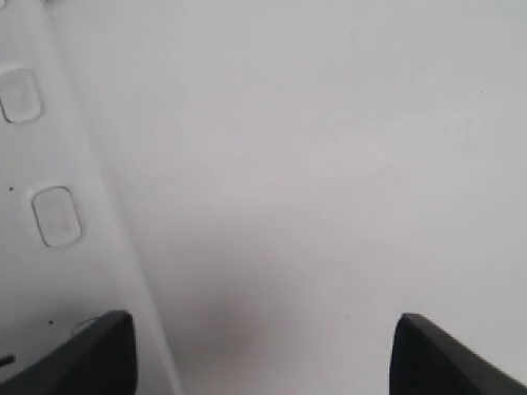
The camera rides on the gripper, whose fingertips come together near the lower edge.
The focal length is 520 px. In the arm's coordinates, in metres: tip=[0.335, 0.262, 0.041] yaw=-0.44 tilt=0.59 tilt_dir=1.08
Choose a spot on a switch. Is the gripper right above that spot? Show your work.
Switch: at (14, 86)
Spot straight below the gripper: (251, 368)
Offset right in the picture ~ -0.078 m
Offset up in the picture ~ 0.085 m
Picture right, in the arm's axes = (cos(yaw), sin(yaw)) = (cos(-0.44), sin(-0.44)) = (0.905, -0.426)
Picture up, in the arm's axes = (-sin(yaw), cos(yaw)) = (0.426, 0.905)
Move = offset right * picture right + offset up * picture up = -0.078 * (0.905, -0.426) + 0.085 * (0.426, 0.905) = (-0.034, 0.110) m
New position = tip + move = (0.335, 0.262) + (-0.034, 0.110) = (0.301, 0.372) m
Distance to move = sqrt((-0.034)**2 + 0.110**2) = 0.115 m
Lined up (within 0.02 m)? 0.115 >= 0.02, so no
